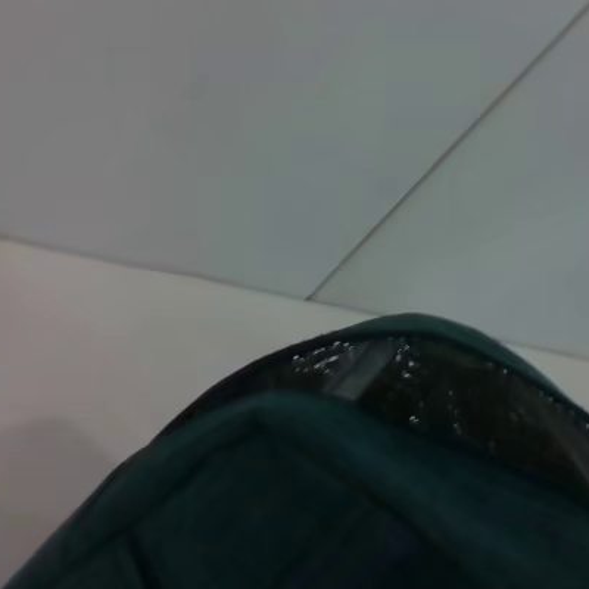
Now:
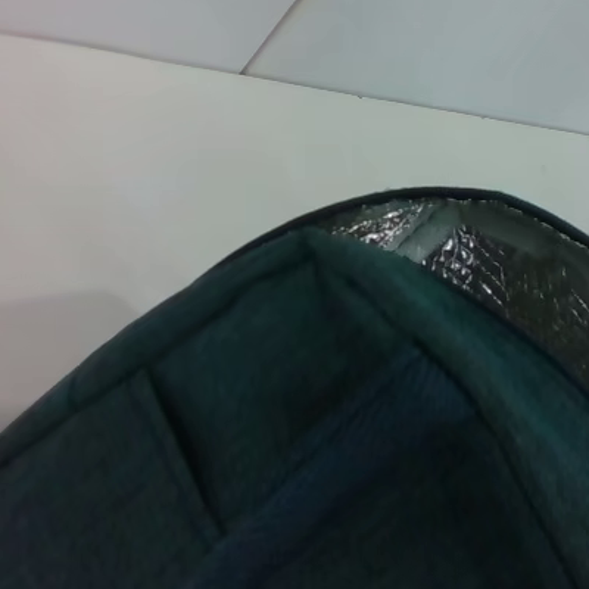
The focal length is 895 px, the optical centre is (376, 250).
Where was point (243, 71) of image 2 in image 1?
[309, 297]
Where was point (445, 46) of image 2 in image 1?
[479, 280]
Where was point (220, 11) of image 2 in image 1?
[297, 248]
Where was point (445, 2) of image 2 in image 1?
[481, 243]
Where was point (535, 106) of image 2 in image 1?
[553, 334]
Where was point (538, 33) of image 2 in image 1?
[558, 270]
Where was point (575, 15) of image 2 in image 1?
out of view
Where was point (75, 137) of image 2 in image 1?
[177, 353]
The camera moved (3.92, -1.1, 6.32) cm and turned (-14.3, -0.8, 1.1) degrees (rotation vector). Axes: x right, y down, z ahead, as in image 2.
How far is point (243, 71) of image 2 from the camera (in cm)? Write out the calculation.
Same point in image 1: (309, 297)
Lens distortion: small
With the camera's turn undone = (309, 297) rotated by (14.3, 0.8, -1.1) degrees = (319, 73)
Shift in x = 319 - 243 = 76 px
Pixels from centre = 319 - 376 = -57 px
Depth = (focal length · move right - pixels from centre · move ahead) / shift = (895 · 3.92 - (-57) · 6.32) / 76 = (3508.4 - (-360.24)) / 76 = 3868.64 / 76 = 50.9 cm
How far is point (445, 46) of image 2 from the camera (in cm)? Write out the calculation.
Same point in image 1: (479, 280)
Lens distortion: small
With the camera's turn undone = (479, 280) rotated by (14.3, 0.8, -1.1) degrees = (493, 51)
Shift in x = 493 - 445 = 48 px
Pixels from centre = 493 - 376 = 117 px
Depth = (focal length · move right - pixels from centre · move ahead) / shift = (895 · 3.92 - 117 · 6.32) / 48 = (3508.4 - 739.44) / 48 = 2768.96 / 48 = 57.7 cm
